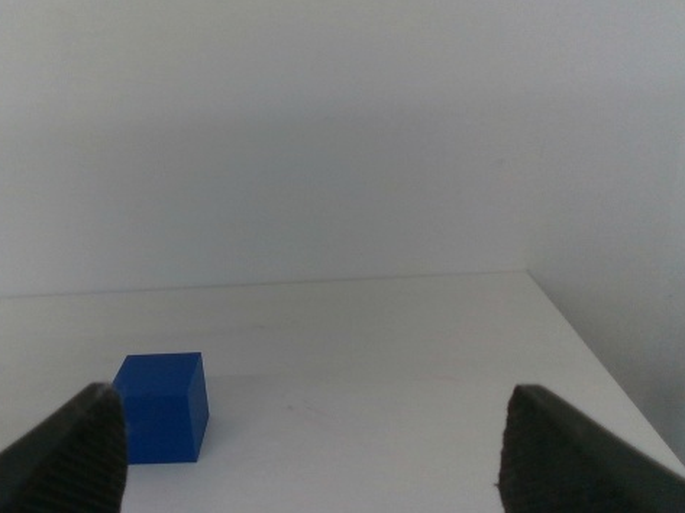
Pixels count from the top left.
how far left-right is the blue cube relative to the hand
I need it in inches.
left 3.2

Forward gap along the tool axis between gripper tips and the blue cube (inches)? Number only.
9.8

